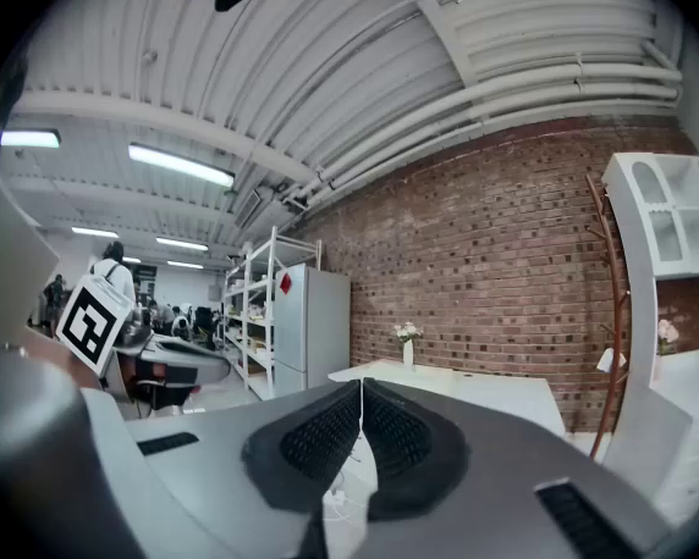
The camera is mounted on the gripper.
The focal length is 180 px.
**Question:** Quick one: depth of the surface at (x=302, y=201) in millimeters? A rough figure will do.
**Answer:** Approximately 2303mm.

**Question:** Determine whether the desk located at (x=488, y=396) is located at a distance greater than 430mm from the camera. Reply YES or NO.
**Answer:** YES.

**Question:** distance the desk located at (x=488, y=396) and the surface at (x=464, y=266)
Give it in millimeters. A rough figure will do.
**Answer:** Approximately 820mm.

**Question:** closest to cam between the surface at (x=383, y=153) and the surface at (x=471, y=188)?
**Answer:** The surface at (x=471, y=188).

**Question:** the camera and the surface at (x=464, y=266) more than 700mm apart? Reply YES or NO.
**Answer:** YES.

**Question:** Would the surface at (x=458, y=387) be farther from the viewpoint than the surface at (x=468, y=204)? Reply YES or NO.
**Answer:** NO.

